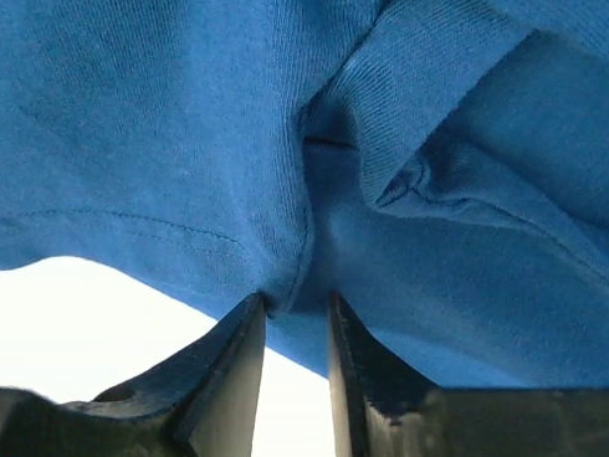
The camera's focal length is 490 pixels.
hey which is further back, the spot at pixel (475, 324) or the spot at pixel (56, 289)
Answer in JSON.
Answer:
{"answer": "spot at pixel (56, 289)"}
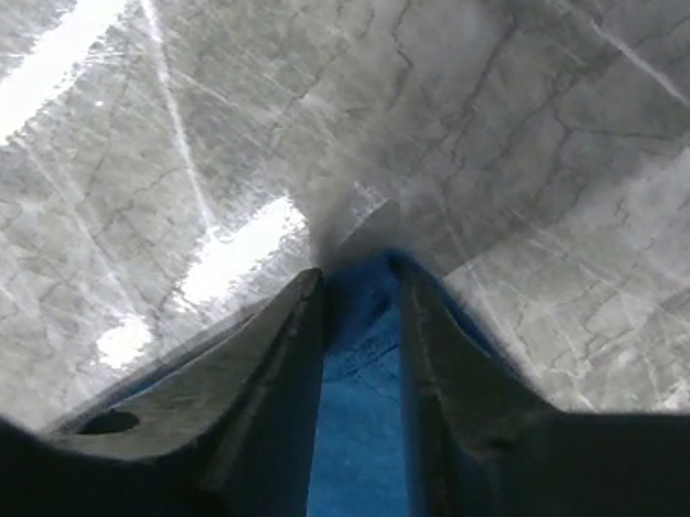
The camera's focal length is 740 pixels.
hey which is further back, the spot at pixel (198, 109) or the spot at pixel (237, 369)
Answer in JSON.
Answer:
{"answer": "spot at pixel (198, 109)"}
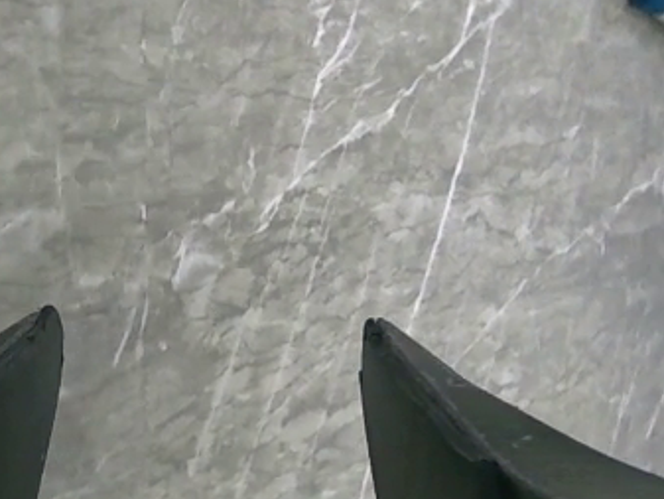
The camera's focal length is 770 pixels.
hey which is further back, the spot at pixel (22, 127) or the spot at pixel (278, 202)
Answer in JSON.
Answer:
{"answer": "spot at pixel (278, 202)"}
